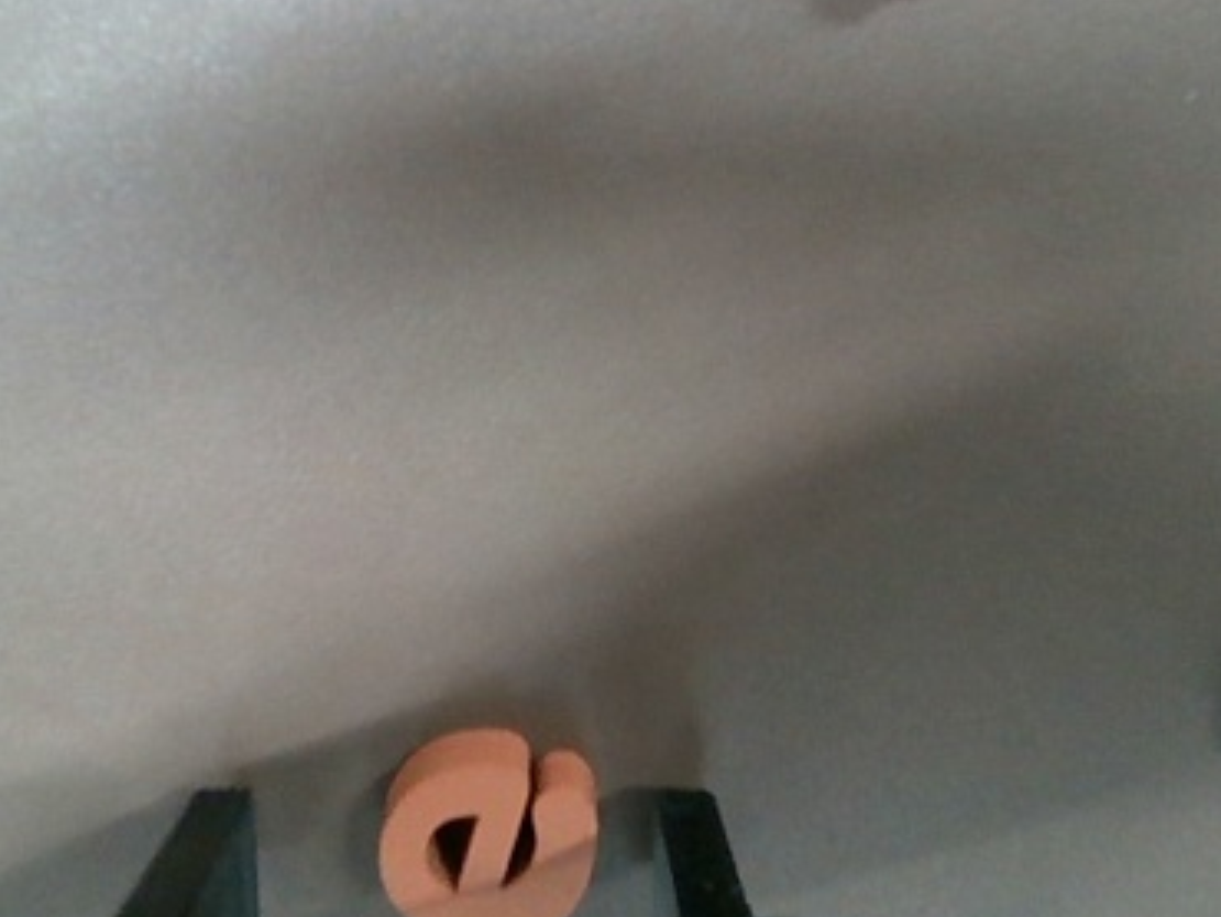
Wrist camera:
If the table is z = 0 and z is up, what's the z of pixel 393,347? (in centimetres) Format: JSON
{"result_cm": 0.0}
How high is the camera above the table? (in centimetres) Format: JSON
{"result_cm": 13.6}
